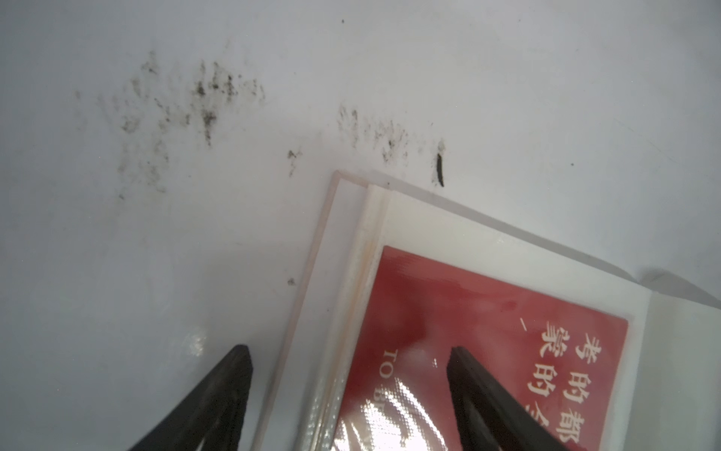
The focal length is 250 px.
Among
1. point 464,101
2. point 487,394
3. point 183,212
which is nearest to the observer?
point 487,394

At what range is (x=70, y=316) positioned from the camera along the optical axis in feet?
0.280

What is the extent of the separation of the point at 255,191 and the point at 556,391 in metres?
0.169

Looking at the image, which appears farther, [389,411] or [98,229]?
[389,411]

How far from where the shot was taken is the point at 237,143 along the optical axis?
0.321 feet

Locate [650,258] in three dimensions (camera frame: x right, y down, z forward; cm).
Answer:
(17.7, 2.1, 15.2)

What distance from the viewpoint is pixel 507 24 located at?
0.128 m

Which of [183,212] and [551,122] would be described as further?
[551,122]

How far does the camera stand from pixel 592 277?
0.132 m

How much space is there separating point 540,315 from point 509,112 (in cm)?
9.5

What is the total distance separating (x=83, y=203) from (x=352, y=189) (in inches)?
3.70

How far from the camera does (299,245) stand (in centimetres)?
10.4

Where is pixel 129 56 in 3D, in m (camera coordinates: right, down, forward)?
(-0.081, -0.054, 0.089)

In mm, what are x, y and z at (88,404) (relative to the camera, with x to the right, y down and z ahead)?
(-92, 59, 87)

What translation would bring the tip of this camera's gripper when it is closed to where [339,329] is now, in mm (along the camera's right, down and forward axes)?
(-8, -7, 12)

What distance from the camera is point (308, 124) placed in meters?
0.104

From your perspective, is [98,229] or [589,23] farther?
[589,23]

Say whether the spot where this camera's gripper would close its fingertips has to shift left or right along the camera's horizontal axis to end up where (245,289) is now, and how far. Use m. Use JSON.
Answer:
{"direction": "left", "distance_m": 0.044}

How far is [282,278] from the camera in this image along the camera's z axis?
0.102 meters

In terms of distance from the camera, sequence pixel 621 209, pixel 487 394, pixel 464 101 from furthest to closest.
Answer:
pixel 621 209 > pixel 464 101 > pixel 487 394

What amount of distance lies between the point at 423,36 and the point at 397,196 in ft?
0.232

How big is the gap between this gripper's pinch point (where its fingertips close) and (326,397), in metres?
0.024

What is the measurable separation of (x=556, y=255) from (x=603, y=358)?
0.058m

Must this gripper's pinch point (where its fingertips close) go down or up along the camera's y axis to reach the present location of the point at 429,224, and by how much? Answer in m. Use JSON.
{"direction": "up", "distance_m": 0.048}

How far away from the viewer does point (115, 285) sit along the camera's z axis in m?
0.089

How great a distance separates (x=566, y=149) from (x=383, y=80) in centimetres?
10.7

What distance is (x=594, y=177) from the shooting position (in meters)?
0.141
